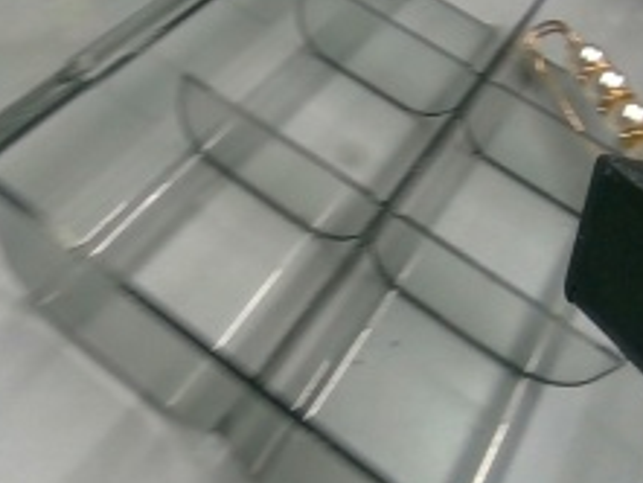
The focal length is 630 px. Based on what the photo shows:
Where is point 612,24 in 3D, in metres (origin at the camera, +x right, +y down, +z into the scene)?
(0.092, -0.070, 0.216)

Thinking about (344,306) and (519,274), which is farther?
(519,274)

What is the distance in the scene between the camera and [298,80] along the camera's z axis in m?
0.199

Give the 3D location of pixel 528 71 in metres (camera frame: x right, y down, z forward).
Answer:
(0.070, -0.059, 0.230)

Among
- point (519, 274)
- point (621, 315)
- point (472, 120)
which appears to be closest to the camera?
point (621, 315)

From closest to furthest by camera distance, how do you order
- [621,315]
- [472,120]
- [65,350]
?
[621,315], [65,350], [472,120]

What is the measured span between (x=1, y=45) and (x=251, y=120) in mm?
79

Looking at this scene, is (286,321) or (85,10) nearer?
(286,321)

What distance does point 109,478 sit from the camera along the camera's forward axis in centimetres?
12.6

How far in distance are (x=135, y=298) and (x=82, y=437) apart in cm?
4.6

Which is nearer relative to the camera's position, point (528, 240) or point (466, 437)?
point (466, 437)

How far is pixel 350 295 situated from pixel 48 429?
0.078 metres

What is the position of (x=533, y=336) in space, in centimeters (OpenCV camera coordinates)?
(5.3, 2.4, 17.2)

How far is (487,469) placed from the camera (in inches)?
5.91

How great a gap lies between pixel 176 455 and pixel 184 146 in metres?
0.083

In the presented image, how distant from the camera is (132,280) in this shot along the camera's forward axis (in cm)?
14.9

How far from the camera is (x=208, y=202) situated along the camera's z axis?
6.56 inches

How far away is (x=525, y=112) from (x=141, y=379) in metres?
0.153

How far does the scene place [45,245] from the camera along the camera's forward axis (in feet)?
0.358

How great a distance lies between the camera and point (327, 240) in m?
0.171

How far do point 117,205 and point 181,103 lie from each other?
39 mm

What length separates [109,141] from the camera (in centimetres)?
16.8

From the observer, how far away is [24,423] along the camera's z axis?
12.6 centimetres
